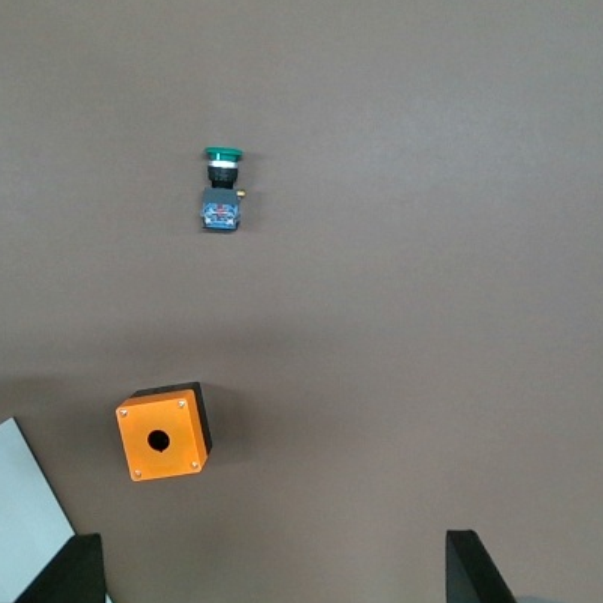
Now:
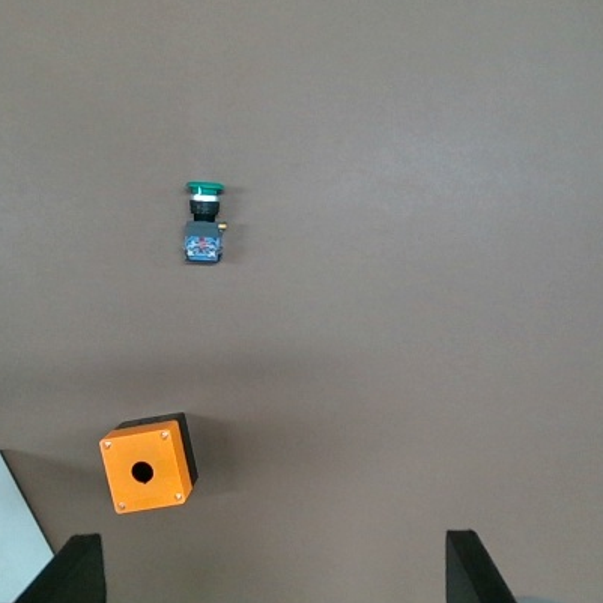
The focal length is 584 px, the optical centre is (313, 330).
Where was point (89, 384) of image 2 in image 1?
[104, 352]
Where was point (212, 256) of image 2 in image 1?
[230, 224]
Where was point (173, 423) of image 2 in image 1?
[189, 392]
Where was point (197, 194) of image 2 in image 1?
[216, 160]
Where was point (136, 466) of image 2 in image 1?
[152, 435]
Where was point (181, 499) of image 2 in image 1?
[196, 468]
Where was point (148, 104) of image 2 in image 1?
[165, 66]
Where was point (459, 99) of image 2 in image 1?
[485, 66]
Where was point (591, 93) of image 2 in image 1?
out of view
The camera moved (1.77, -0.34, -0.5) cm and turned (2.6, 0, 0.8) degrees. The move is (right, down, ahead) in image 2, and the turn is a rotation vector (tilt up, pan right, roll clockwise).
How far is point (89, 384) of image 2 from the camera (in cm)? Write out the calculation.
Match in image 1: (104, 352)
Lens distortion: small
Corrected for the turn = (104, 352) rotated by (-2.6, 0, -0.8) degrees = (104, 382)
Parallax in x = 104 - 89 = 15 px
Pixels from centre = 104 - 313 = -209 px
Depth = (focal length * move right - pixels from centre * move ahead) / parallax = (584 * 1.77 - (-209) * (-0.5)) / 15 = (1033.68 - 104.5) / 15 = 929.18 / 15 = 61.9 cm
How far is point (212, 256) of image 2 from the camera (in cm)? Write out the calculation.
Match in image 1: (230, 224)
Lens distortion: small
Corrected for the turn = (230, 224) rotated by (-2.6, 0, -0.8) degrees = (229, 252)
Parallax in x = 229 - 212 = 17 px
Pixels from centre = 229 - 313 = -84 px
Depth = (focal length * move right - pixels from centre * move ahead) / parallax = (584 * 1.77 - (-84) * (-0.5)) / 17 = (1033.68 - 42) / 17 = 991.68 / 17 = 58.3 cm
